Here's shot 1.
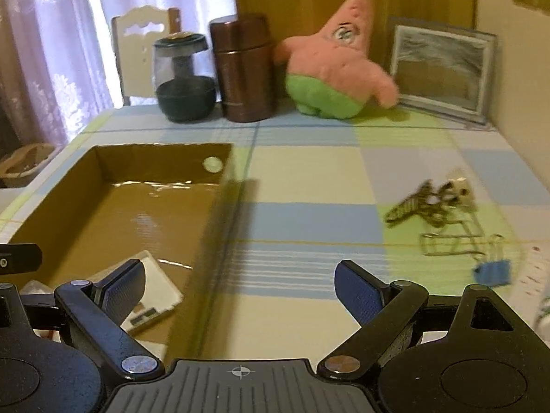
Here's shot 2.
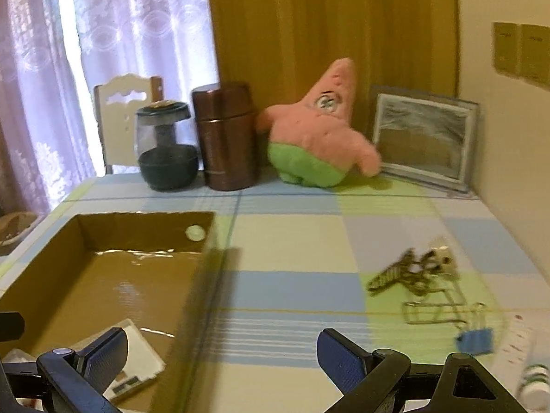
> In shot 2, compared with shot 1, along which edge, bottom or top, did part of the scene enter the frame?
Top
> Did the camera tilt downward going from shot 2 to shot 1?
Yes
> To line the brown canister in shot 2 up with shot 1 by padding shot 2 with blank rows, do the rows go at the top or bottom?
Bottom
